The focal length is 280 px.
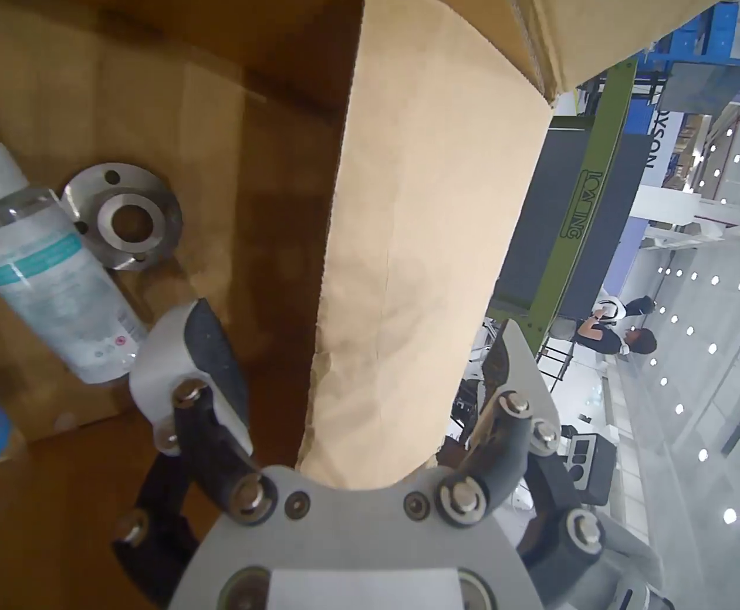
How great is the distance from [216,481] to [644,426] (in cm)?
612.8

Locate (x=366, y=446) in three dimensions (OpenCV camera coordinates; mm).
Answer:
(-2, 72, 141)

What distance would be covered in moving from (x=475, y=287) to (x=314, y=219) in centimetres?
15.3

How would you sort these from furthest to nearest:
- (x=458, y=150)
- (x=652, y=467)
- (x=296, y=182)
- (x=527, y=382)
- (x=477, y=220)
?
(x=652, y=467)
(x=296, y=182)
(x=477, y=220)
(x=458, y=150)
(x=527, y=382)

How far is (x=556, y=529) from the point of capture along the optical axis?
6.3 cm

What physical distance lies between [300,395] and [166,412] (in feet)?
0.533

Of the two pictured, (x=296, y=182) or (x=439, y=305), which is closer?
(x=439, y=305)

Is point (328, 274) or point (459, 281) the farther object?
point (459, 281)

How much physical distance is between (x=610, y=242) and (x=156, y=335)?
4.572ft

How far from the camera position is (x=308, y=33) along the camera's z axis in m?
0.117

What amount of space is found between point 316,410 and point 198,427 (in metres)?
0.052

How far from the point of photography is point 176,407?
73mm

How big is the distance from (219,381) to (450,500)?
0.074 meters

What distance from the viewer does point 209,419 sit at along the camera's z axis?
0.073 metres

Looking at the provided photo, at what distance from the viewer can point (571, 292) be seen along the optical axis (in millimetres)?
1126

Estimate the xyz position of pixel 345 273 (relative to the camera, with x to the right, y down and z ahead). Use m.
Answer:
(-0.009, -0.012, 0.104)

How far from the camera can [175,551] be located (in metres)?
0.059

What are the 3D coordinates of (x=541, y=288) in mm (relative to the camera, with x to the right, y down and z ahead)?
(439, -41, 721)

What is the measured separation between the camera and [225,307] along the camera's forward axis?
20.8 cm

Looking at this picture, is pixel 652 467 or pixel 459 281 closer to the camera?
pixel 459 281

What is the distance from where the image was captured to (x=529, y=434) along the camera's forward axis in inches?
3.01

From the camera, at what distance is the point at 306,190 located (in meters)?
0.229

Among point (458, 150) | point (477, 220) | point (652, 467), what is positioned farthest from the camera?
point (652, 467)
